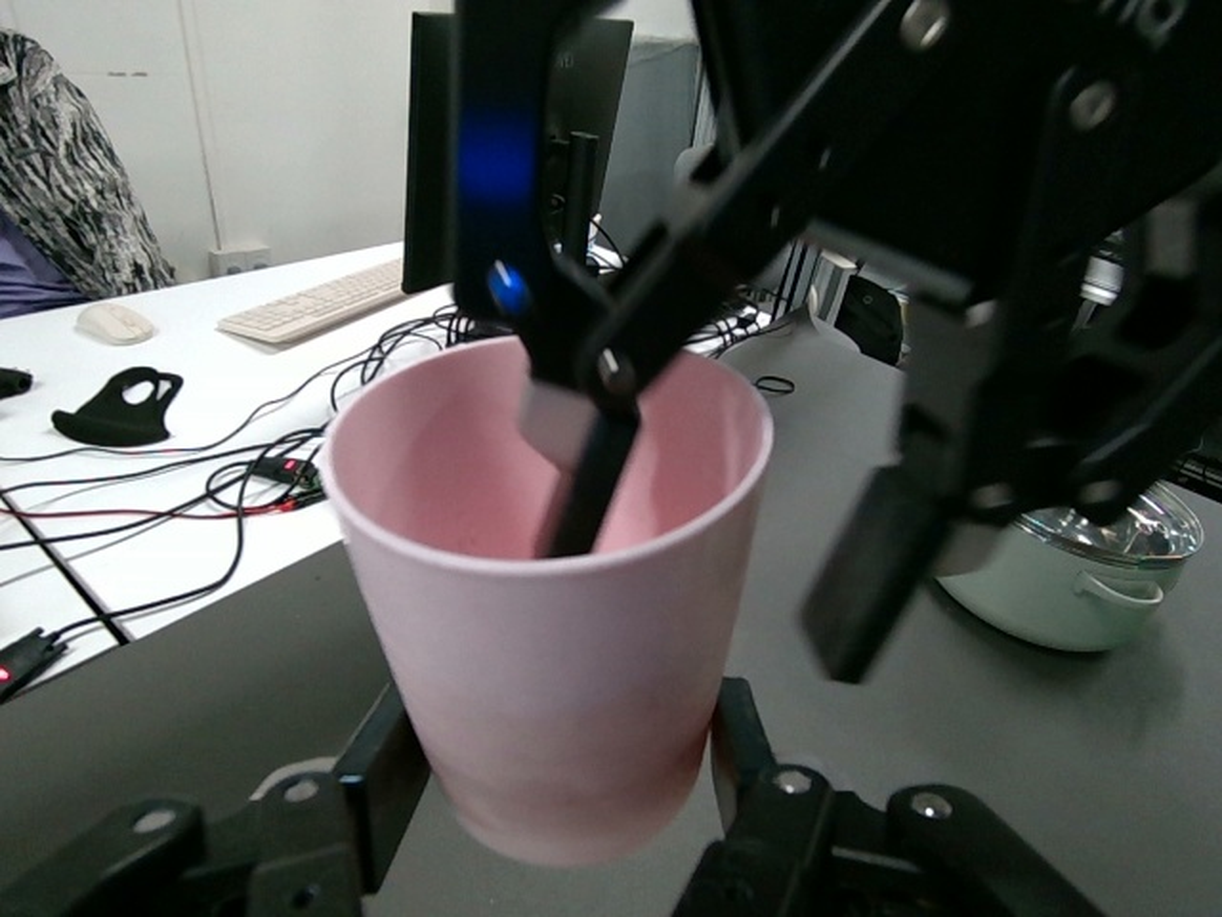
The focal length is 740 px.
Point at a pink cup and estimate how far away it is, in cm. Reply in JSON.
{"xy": [558, 679], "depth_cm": 9.8}
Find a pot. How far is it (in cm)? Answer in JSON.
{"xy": [1075, 583], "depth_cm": 70.4}
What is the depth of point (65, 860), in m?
0.097
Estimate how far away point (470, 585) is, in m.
0.088
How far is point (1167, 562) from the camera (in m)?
0.698
